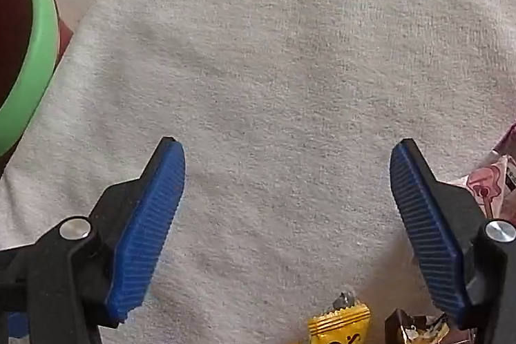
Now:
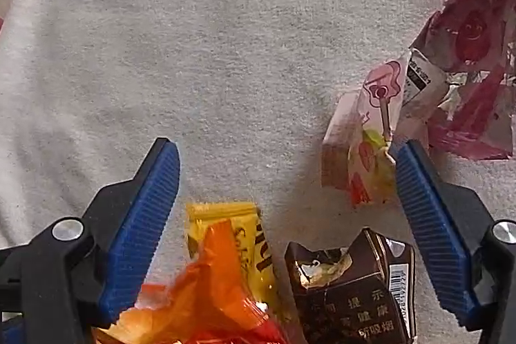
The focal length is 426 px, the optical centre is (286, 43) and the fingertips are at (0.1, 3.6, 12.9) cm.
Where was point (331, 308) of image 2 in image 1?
out of view
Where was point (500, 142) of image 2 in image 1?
out of view
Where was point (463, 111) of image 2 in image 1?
out of view
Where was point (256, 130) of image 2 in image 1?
[348, 210]
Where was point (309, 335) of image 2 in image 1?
out of view
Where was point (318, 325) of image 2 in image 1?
out of view
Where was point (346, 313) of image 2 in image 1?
out of view
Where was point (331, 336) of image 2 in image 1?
out of view
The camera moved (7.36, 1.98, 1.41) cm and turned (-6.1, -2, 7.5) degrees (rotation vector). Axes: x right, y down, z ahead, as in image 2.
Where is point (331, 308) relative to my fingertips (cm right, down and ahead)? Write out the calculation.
Match in image 1: out of view, so can't triangulate
Estimated depth ≈ 14.7 cm
Right of the camera ≈ 1.8 cm
Down from the camera ≈ 10.7 cm
From the fingertips = (right, down, depth) − fingertips = (1.8, 10.7, 14.7) − (0.1, 3.6, 12.9) = (1.7, 7.1, 1.8) cm
Would the fingertips close on that exact spot? no
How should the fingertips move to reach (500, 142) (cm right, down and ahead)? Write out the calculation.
Match in image 1: out of view, so can't triangulate
Estimated depth ≈ 17.0 cm
Right of the camera ≈ 9.6 cm
Down from the camera ≈ 4.4 cm
From the fingertips = (right, down, depth) − fingertips = (9.6, 4.4, 17.0) − (0.1, 3.6, 12.9) = (9.5, 0.8, 4.1) cm
Would the fingertips close on that exact spot? no
